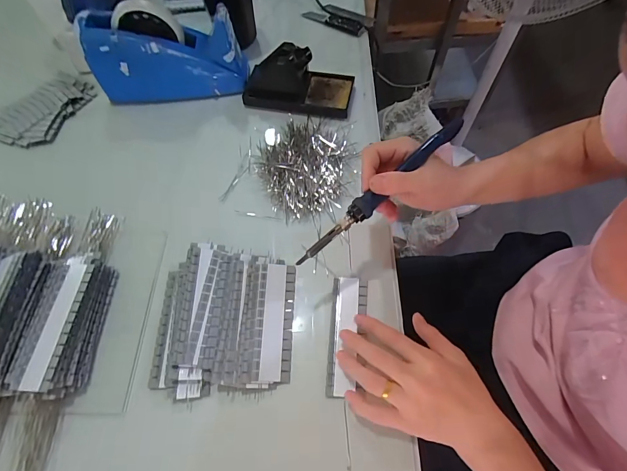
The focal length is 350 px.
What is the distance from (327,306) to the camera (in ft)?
1.283

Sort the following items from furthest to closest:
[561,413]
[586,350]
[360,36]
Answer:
1. [360,36]
2. [561,413]
3. [586,350]

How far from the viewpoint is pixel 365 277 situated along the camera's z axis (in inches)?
15.88

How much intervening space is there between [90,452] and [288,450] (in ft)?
0.620

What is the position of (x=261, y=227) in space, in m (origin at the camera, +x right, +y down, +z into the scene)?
(-0.064, -0.010, 0.437)

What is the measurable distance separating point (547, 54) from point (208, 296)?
169.7 centimetres

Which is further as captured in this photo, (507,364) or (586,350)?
(507,364)

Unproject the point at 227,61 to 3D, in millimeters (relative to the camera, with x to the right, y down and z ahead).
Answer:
(-123, -253, 515)

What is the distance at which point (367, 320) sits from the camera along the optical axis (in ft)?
1.142

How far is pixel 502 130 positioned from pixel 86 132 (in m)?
1.697

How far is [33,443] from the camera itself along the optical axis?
0.328 m

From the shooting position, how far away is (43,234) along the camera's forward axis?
429 mm

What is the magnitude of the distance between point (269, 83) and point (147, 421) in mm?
453

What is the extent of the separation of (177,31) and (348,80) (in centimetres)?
24.9

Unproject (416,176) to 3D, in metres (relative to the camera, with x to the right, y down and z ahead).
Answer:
(0.099, -0.057, 0.329)

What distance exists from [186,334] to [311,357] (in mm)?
130

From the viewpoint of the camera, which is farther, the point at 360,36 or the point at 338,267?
the point at 360,36

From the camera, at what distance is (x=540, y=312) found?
1.271 ft

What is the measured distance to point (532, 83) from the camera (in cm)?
148.4

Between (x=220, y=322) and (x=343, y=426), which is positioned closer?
(x=343, y=426)

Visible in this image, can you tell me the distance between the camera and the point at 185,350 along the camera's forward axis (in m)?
0.349

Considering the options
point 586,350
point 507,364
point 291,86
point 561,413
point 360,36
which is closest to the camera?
point 586,350

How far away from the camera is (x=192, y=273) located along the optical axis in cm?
38.9
